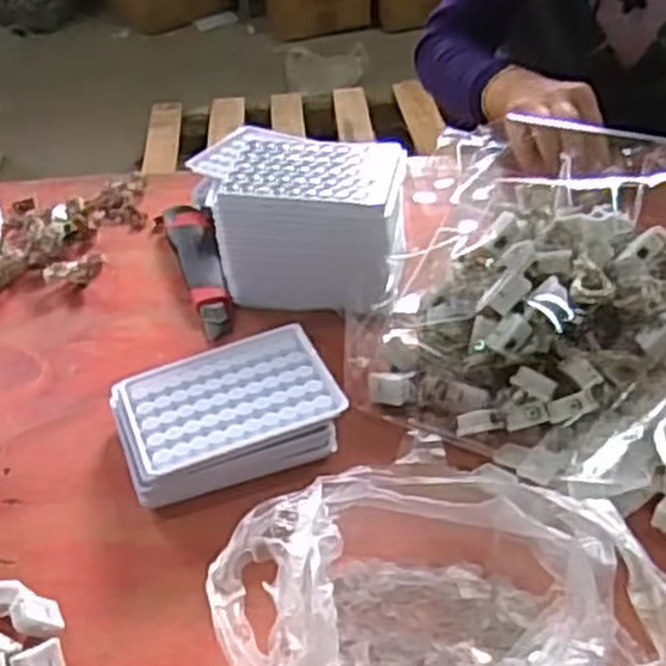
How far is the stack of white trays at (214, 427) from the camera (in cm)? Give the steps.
Edges: (122, 452), (338, 383)
True size ≈ 14.8 cm
Size in the image = √((338 − 122)² + (452 − 383)²) = 227 px
Focal length ≈ 870 px
Depth = focal length × true size / size in the image = 870 × 14.8 / 227 = 56.7 cm
